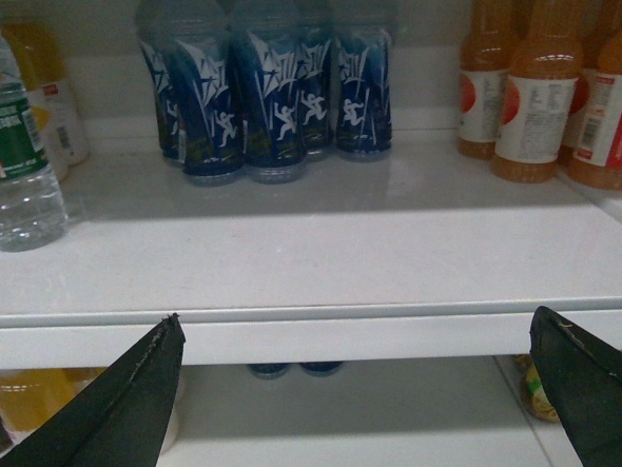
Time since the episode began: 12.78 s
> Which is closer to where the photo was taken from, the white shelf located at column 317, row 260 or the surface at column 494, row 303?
the surface at column 494, row 303
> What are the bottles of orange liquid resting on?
The upper white shelf
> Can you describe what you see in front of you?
I see white shelving with drinks on it, including a group of blue bottles at the back, orange bottles on the right and a clear bottle with a green label on the left. Below is another shelf with a few partly hidden items. Two dark gripper fingers come in from the lower left and lower right.
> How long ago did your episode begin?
The episode began 12.78 s ago.
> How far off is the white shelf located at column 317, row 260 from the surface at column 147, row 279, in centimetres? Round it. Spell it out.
thirteen centimetres
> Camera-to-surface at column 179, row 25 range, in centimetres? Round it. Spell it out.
forty centimetres
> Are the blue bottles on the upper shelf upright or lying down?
They are standing upright.
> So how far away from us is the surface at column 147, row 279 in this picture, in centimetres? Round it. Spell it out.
thirty-two centimetres
